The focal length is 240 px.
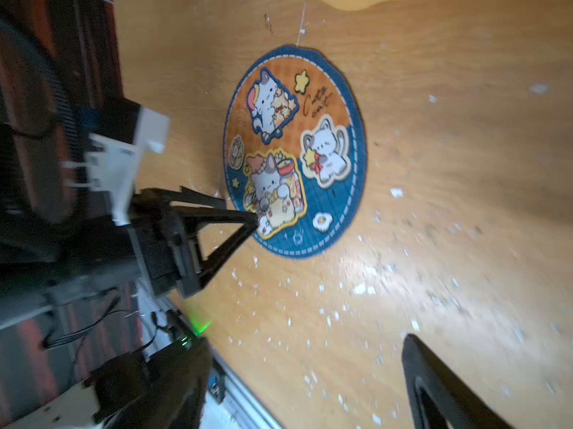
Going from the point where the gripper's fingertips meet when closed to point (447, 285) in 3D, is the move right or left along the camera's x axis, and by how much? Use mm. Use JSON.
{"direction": "right", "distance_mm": 97}

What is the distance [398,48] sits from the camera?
0.472 ft

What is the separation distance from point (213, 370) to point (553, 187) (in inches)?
17.96

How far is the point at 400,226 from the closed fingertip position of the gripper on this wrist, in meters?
0.108

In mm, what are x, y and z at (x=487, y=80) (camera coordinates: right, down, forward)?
(104, -65, 119)

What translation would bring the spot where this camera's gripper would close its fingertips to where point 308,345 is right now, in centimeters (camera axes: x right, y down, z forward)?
(1.8, 7.5, 15.1)

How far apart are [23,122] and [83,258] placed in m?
0.460

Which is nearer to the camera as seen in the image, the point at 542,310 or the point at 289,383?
the point at 542,310

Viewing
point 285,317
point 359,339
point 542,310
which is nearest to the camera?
point 542,310

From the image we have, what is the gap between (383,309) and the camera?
0.596 ft

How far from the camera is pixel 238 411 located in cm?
37.4

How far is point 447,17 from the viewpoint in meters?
0.125

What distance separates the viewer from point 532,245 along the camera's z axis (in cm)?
11.8

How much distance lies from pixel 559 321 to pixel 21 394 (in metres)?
0.893

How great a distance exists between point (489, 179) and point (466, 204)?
1.7cm

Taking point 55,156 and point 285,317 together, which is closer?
point 285,317

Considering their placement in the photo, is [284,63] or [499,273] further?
[284,63]

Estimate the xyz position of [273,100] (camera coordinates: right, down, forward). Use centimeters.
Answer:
(-1.1, -9.6, 21.8)

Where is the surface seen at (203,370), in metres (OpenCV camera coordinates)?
(-0.032, 0.056, 0.095)

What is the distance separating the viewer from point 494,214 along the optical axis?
12.6cm

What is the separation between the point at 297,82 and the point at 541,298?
20.4 cm

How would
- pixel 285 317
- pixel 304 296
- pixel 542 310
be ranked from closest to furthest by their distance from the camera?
pixel 542 310 < pixel 304 296 < pixel 285 317

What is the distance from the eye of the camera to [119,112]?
181 millimetres

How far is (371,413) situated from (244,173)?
0.244 meters

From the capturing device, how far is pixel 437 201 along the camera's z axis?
0.144 metres

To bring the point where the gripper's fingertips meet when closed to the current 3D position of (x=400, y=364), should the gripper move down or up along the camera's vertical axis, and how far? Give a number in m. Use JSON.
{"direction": "down", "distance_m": 0.058}

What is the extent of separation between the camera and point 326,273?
0.702 feet
